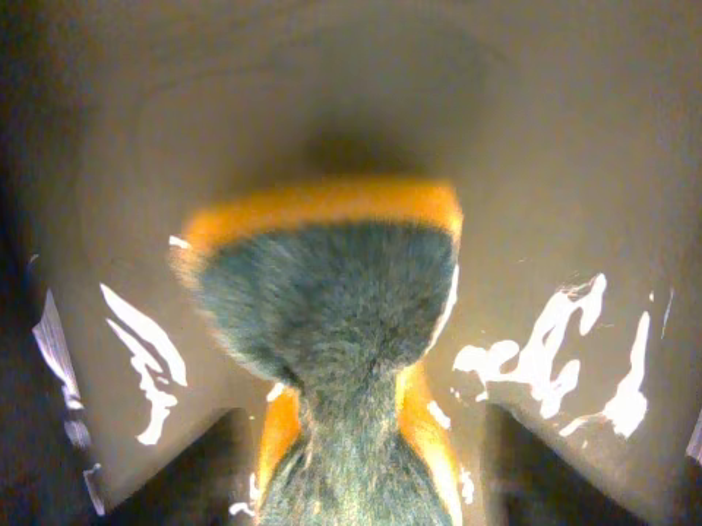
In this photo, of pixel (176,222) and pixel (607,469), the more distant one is pixel (607,469).
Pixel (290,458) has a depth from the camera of ten centimetres.
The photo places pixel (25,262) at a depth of eleven centimetres.
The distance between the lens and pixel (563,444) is thirteen centimetres.
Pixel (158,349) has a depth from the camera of thirteen centimetres.
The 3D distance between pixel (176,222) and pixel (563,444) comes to twelve centimetres.
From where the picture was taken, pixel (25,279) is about twelve centimetres away.
